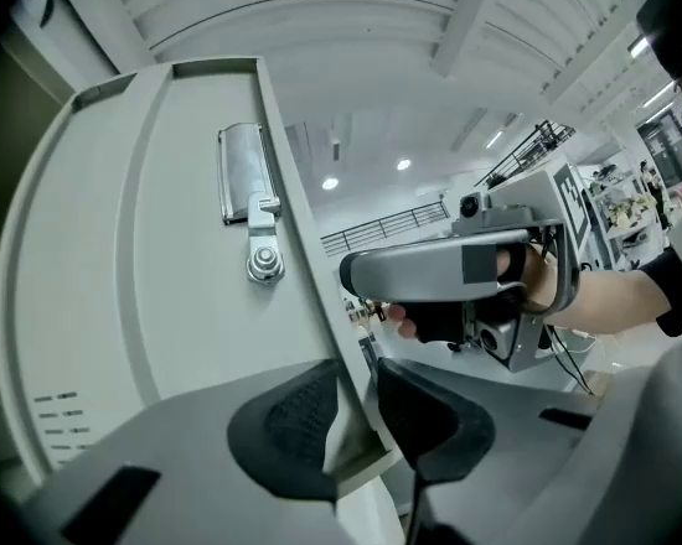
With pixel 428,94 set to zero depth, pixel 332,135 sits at 3.00 m.
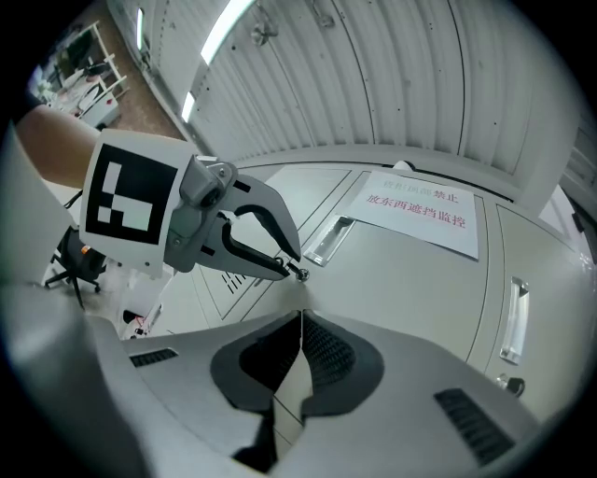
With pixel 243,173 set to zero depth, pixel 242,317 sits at -2.70 m.
